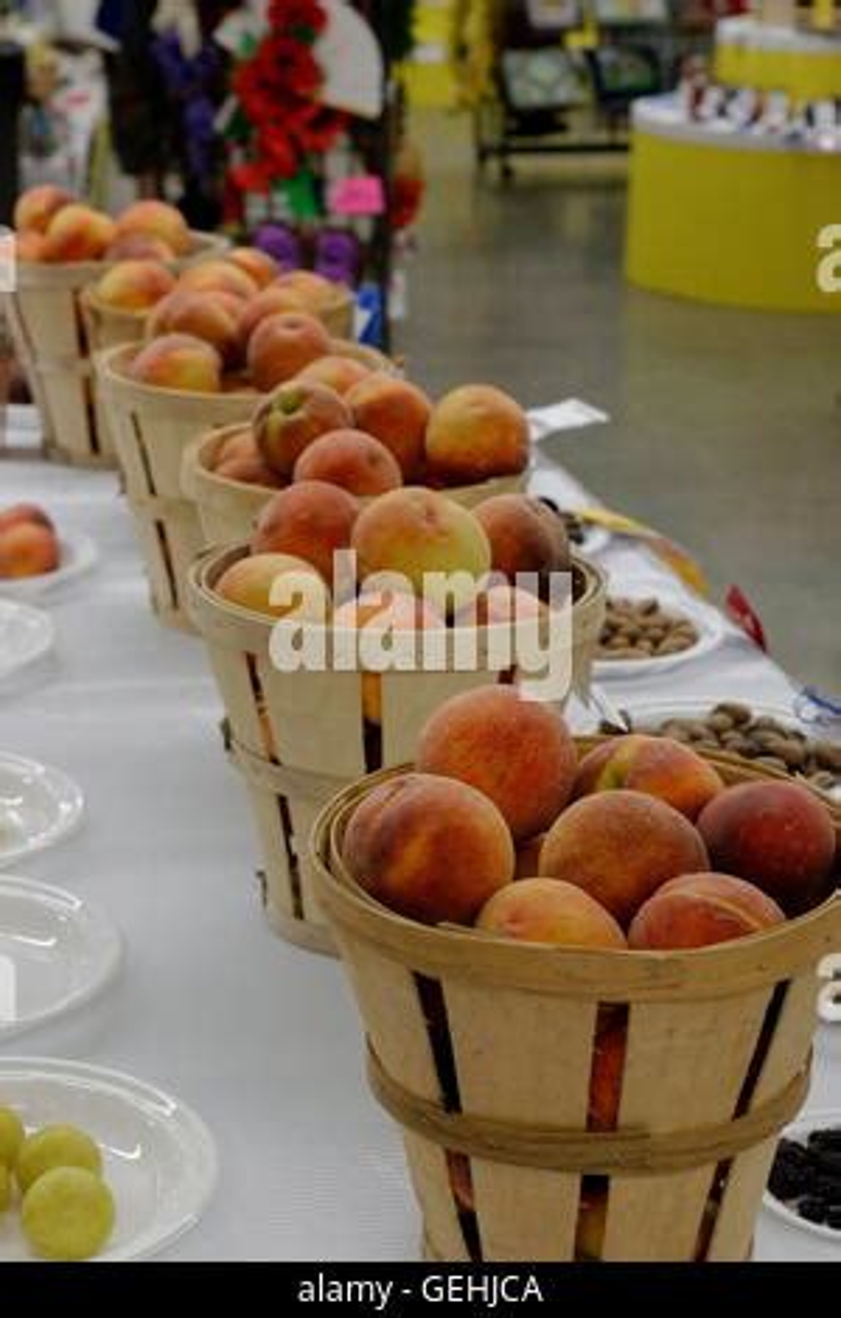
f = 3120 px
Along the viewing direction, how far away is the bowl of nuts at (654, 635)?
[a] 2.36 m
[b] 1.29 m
a
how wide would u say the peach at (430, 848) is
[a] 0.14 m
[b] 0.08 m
b
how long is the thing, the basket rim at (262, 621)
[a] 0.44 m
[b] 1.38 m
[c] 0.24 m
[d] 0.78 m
c
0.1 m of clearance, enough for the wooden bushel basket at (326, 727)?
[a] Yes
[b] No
b
